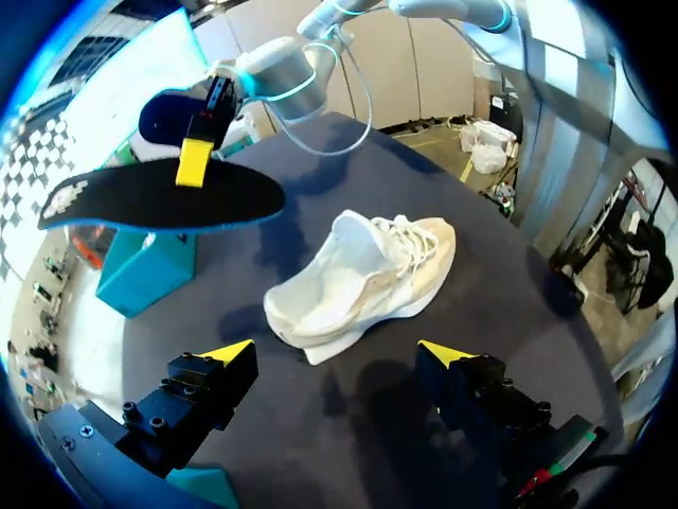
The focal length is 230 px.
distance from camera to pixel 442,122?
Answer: approximately 215.1 cm
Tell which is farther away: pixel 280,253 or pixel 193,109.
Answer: pixel 280,253
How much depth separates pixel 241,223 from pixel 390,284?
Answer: approximately 9.8 cm
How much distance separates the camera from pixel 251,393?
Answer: approximately 27.1 cm
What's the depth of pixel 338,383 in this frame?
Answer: approximately 26.4 cm
